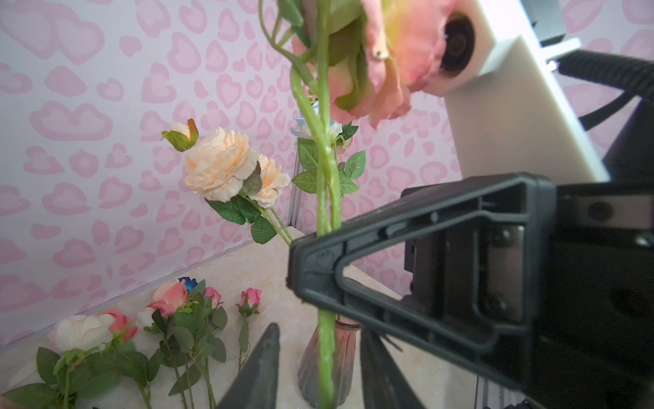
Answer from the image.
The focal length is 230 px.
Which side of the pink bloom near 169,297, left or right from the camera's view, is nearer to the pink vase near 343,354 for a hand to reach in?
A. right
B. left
A.
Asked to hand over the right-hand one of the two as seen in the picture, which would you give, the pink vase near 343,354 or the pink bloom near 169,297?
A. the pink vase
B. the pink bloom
A.
